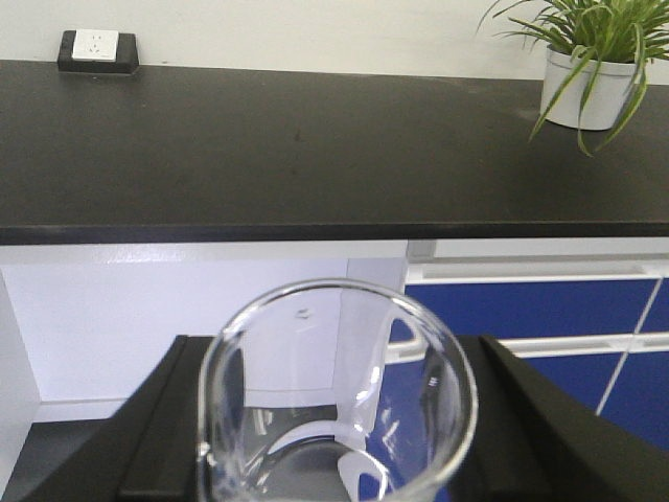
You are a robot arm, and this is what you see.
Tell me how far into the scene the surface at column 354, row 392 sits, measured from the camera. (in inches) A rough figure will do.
5 inches
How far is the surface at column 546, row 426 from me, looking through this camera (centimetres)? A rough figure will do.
8 centimetres
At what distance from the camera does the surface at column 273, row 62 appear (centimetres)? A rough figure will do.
124 centimetres
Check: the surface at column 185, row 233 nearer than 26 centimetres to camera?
nope
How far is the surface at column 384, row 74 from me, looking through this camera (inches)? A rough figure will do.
51 inches
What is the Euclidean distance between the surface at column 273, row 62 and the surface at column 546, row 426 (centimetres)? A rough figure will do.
125 centimetres
